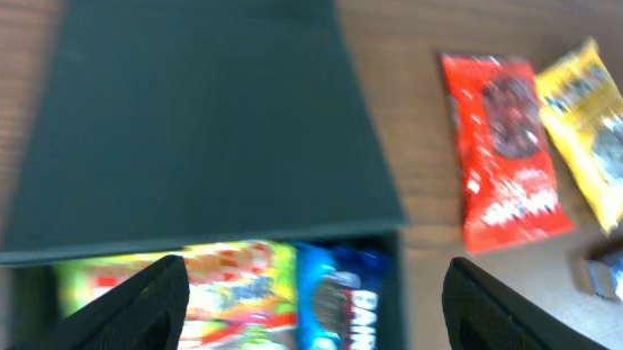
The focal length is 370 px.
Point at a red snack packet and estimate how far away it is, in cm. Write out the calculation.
Position in the image: (514, 214)
Edges: (489, 57), (520, 242)
Span in the image = √((520 − 489)² + (242 − 57)²) = 188 px
Real span ≈ 16.8 cm
Distance from the camera = focal length × real span / span in the image = 370 × 16.8 / 188 = 33.1 cm
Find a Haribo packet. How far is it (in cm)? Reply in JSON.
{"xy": [586, 117], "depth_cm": 36.0}
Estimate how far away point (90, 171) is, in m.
0.18
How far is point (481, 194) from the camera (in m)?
0.31
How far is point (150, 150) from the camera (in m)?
0.19
